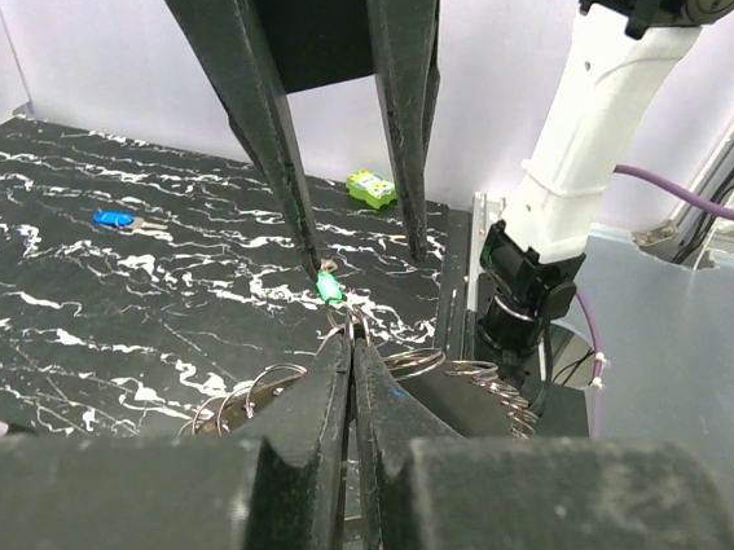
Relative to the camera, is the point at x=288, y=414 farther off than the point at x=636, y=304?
No.

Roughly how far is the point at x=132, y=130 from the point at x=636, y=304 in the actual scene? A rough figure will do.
798mm.

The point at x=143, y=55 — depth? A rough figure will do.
741mm.

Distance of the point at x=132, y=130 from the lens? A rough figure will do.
826mm.

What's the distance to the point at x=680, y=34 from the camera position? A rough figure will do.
315mm.

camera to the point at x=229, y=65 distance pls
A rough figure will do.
135mm.

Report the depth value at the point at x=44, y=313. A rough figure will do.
509mm.

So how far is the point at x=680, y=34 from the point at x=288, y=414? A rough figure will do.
352mm.

